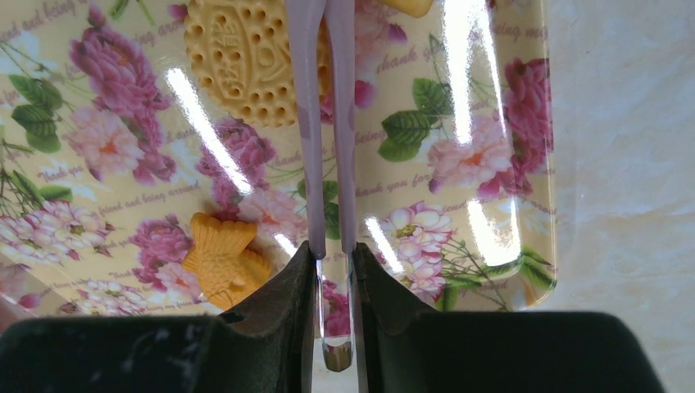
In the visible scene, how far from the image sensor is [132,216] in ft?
0.565

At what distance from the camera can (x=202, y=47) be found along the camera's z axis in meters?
0.109

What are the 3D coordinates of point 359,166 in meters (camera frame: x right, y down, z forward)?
(0.005, -0.013, 0.144)

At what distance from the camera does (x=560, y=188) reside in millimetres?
146

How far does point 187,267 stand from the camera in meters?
0.183

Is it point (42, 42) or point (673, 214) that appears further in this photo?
point (673, 214)

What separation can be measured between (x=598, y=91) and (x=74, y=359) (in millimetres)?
151

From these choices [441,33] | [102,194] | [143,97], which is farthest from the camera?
[102,194]

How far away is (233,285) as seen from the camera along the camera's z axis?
0.173 metres

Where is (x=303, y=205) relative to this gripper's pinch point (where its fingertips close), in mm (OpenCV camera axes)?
(-16, -17, 9)

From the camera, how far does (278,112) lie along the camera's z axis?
0.122 metres

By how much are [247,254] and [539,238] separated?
13.3 cm

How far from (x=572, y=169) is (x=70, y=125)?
20.3cm

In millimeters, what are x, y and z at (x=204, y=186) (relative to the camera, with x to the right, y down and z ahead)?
(-63, -6, 156)

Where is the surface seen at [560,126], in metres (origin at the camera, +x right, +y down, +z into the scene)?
(0.078, -0.027, 0.129)

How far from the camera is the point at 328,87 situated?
0.397 ft

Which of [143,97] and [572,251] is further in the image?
[572,251]

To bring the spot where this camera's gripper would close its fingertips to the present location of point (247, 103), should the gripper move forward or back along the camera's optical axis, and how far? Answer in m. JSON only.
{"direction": "back", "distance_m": 0.029}

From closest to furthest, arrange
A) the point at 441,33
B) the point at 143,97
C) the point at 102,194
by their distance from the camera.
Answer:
1. the point at 441,33
2. the point at 143,97
3. the point at 102,194

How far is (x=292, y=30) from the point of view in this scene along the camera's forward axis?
0.336 feet

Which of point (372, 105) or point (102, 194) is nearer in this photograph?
point (372, 105)

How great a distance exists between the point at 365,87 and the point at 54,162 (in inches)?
5.60

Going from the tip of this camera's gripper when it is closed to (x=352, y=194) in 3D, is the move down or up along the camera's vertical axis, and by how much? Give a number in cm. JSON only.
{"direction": "up", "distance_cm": 2.2}

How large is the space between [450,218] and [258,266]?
0.312 feet

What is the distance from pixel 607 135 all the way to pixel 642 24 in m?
0.038

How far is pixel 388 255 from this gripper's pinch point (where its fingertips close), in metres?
0.036

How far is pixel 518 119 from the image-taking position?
0.123m
